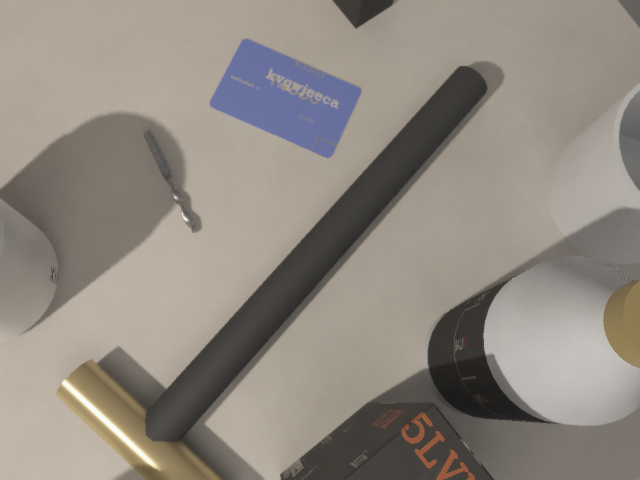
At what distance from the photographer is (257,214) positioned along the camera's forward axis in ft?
1.380

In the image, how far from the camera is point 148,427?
36.3 centimetres

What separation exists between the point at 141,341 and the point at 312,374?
0.336 ft

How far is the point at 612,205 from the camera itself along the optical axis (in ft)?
1.215

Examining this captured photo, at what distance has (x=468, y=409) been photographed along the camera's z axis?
36.4 centimetres

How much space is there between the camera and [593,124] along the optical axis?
396 mm

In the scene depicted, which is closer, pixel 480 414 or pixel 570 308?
pixel 570 308

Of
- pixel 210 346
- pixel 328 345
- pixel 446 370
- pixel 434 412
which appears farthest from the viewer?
pixel 328 345

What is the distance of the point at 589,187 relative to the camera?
384 millimetres

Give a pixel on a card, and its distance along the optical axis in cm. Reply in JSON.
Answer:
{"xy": [285, 98], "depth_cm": 43.9}

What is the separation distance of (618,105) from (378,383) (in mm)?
205

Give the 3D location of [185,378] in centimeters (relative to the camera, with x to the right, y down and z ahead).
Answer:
(-7.4, 7.6, 37.2)

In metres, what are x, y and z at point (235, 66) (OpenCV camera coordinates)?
(-0.055, -0.113, 0.442)

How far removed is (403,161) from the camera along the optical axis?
409mm

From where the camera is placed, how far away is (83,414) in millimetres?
364

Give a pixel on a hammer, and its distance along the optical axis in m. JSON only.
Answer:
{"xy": [265, 309], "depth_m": 0.382}

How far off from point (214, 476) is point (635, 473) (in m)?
0.247

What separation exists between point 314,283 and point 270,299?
2.8cm

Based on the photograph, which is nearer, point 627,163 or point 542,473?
point 542,473
